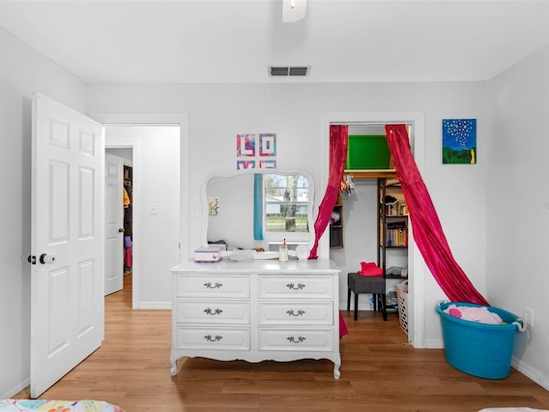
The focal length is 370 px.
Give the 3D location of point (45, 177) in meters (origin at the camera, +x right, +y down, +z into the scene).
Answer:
(-1.56, -0.19, 2.49)

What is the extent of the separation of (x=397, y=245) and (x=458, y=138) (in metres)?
1.50

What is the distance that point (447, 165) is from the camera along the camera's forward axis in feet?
11.1

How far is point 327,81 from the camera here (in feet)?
11.1

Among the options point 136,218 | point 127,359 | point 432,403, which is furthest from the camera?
point 136,218

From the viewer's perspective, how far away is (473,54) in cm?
283

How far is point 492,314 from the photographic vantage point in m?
2.96

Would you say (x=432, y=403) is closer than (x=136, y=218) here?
Yes

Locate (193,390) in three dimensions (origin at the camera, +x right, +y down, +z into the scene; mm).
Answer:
(-569, 1296, 2583)

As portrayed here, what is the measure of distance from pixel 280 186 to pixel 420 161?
130 centimetres

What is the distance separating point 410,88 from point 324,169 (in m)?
1.09

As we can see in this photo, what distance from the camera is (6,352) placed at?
2385 millimetres

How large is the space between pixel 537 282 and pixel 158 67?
339 centimetres

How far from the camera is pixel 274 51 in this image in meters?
2.76

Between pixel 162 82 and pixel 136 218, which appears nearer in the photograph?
pixel 162 82

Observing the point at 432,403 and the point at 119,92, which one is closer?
the point at 432,403

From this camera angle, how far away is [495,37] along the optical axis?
2.55m

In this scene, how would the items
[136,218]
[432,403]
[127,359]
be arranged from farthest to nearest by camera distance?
[136,218], [127,359], [432,403]

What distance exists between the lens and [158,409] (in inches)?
92.0

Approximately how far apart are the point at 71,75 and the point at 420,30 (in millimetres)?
2830

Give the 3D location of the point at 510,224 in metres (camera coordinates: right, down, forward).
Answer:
(1.93, 0.15, 3.03)

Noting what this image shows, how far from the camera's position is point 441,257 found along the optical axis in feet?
10.9

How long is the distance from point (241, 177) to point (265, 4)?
1593 millimetres
